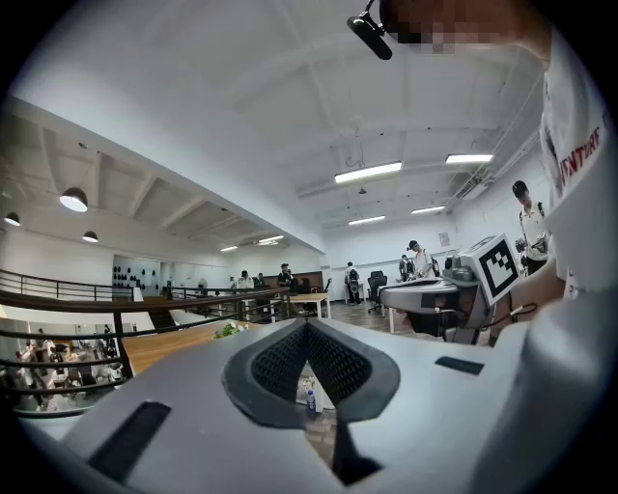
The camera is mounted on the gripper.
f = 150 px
In the real scene, the surface at (x=431, y=193) and the surface at (x=243, y=241) are separated by 7.45 m, point to point.
Comparing the surface at (x=431, y=193) and the surface at (x=295, y=171), the smaller distance from the camera belongs to the surface at (x=295, y=171).
The Euclidean distance from the surface at (x=200, y=189) to the surface at (x=322, y=240) measures 4.66 m.
Measured from the camera, the farther of the surface at (x=200, y=189) and the surface at (x=349, y=241) is the surface at (x=349, y=241).
The straight-line distance between the surface at (x=210, y=283) and the surface at (x=295, y=171) is 5.54 m.
The distance between the lens and the surface at (x=322, y=240) is 5.62 m.
